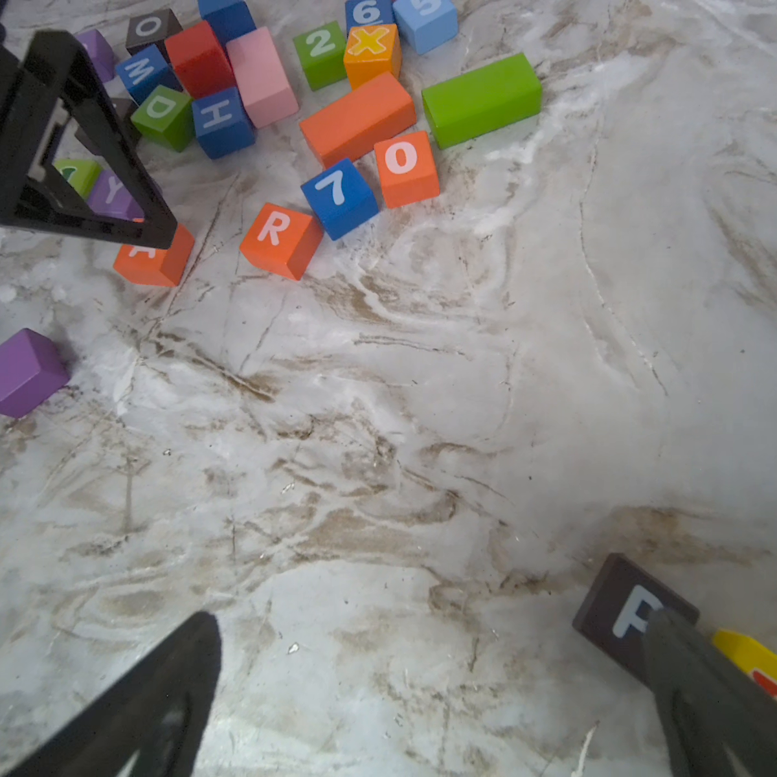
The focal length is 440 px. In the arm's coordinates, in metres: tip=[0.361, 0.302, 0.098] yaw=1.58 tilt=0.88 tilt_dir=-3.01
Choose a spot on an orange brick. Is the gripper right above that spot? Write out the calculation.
Orange brick: at (281, 241)
Where the gripper would land: (465, 614)
Error right in the picture ≈ -0.088 m
Error up in the picture ≈ 0.156 m
Picture right, in the arm's axes = (cos(yaw), sin(yaw)) = (cos(1.58), sin(1.58)) = (-0.009, 1.000)
Picture up, in the arm's axes = (-sin(yaw), cos(yaw)) = (-1.000, -0.009)
Move = error right × picture right + error up × picture up = -0.088 × (-0.009, 1.000) + 0.156 × (-1.000, -0.009) = (-0.155, -0.089) m
Target = tip + move = (0.361, 0.302) + (-0.155, -0.089) = (0.206, 0.213) m
Distance to move = √((-0.155)² + (-0.089)²) = 0.179 m
Lined up (within 0.02 m)? 0.179 ≥ 0.02, so no
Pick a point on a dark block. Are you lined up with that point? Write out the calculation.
Dark block: at (626, 592)
Where the gripper would land: (465, 614)
Error right in the picture ≈ 0.056 m
Error up in the picture ≈ 0.007 m
Picture right, in the arm's axes = (cos(yaw), sin(yaw)) = (cos(1.58), sin(1.58)) = (-0.009, 1.000)
Picture up, in the arm's axes = (-sin(yaw), cos(yaw)) = (-1.000, -0.009)
Move = error right × picture right + error up × picture up = 0.056 × (-0.009, 1.000) + 0.007 × (-1.000, -0.009) = (-0.008, 0.056) m
Target = tip + move = (0.361, 0.302) + (-0.008, 0.056) = (0.353, 0.358) m
Distance to move = √((-0.008)² + 0.056²) = 0.057 m
Lined up (within 0.02 m)? 0.057 ≥ 0.02, so no
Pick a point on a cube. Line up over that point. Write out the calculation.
Cube: at (22, 373)
Where the gripper would land: (465, 614)
Error right in the picture ≈ -0.213 m
Error up in the picture ≈ 0.095 m
Picture right, in the arm's axes = (cos(yaw), sin(yaw)) = (cos(1.58), sin(1.58)) = (-0.009, 1.000)
Picture up, in the arm's axes = (-sin(yaw), cos(yaw)) = (-1.000, -0.009)
Move = error right × picture right + error up × picture up = -0.213 × (-0.009, 1.000) + 0.095 × (-1.000, -0.009) = (-0.093, -0.214) m
Target = tip + move = (0.361, 0.302) + (-0.093, -0.214) = (0.268, 0.088) m
Distance to move = √((-0.093)² + (-0.214)²) = 0.233 m
Lined up to begin with (within 0.02 m)? 0.233 ≥ 0.02, so no
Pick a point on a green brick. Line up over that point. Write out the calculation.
Green brick: at (488, 98)
Where the gripper would land: (465, 614)
Error right in the picture ≈ 0.018 m
Error up in the picture ≈ 0.231 m
Picture right, in the arm's axes = (cos(yaw), sin(yaw)) = (cos(1.58), sin(1.58)) = (-0.009, 1.000)
Picture up, in the arm's axes = (-sin(yaw), cos(yaw)) = (-1.000, -0.009)
Move = error right × picture right + error up × picture up = 0.018 × (-0.009, 1.000) + 0.231 × (-1.000, -0.009) = (-0.231, 0.016) m
Target = tip + move = (0.361, 0.302) + (-0.231, 0.016) = (0.130, 0.318) m
Distance to move = √((-0.231)² + 0.016²) = 0.232 m
Lined up to begin with (within 0.02 m)? 0.232 ≥ 0.02, so no
